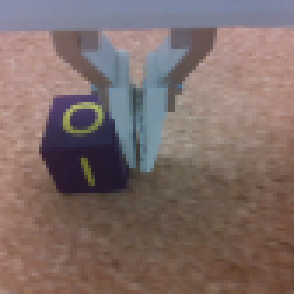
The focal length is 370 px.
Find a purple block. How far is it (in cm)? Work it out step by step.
Location: (82, 152)
Edges: (43, 143), (117, 143)
Apparent size = 117 − 43 = 74 px
Physical size ≈ 3.4 cm
Depth = focal length × physical size ÷ apparent size = 370 × 3.4 ÷ 74 = 17.0 cm
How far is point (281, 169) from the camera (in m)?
0.182
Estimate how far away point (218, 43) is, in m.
0.258
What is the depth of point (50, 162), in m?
0.176
